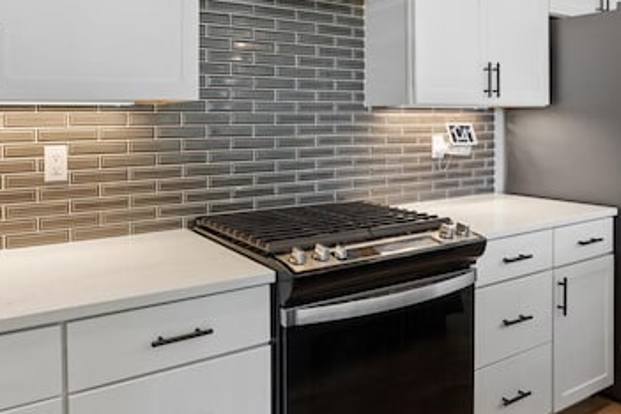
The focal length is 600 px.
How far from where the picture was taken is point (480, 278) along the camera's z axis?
7.34 ft

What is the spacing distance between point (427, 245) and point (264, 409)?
27.3 inches

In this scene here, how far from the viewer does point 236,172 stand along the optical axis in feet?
7.59

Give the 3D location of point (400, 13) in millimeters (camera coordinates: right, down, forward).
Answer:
(373, -806, 2414)

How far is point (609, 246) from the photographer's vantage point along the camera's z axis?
8.99ft

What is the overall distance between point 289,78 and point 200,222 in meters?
0.69

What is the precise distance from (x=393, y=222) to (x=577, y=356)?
1.17 m

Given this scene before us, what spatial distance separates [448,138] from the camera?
2921 mm

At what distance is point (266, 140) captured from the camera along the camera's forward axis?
7.76ft

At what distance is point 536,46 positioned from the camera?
9.18 ft

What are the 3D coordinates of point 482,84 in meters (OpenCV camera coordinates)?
(0.75, -0.55, 2.61)

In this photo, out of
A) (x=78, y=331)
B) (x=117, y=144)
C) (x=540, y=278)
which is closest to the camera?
(x=78, y=331)

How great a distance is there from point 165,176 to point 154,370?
0.83 meters

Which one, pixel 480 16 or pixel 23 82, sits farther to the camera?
pixel 480 16

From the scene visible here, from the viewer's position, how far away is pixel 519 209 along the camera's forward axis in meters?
2.73

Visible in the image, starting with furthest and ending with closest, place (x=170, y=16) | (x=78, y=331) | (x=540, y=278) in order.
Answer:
(x=540, y=278), (x=170, y=16), (x=78, y=331)

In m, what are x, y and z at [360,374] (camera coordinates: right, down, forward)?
(0.14, 0.49, 1.83)

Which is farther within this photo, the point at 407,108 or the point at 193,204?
the point at 407,108

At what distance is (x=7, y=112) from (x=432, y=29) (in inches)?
64.3

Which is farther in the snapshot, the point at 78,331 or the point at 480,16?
the point at 480,16

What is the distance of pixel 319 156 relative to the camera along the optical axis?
2.53m

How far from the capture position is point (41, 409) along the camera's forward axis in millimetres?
1375

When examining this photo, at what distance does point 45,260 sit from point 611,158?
7.81ft
